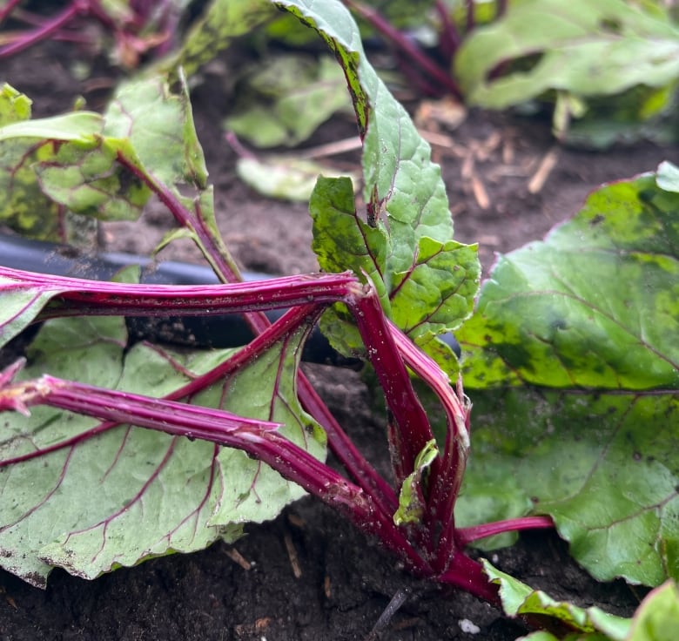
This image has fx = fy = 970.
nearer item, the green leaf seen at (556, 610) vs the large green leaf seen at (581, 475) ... the green leaf
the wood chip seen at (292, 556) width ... 0.3 cm
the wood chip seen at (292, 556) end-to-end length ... 1.6 cm
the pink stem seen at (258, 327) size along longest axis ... 15.0 cm
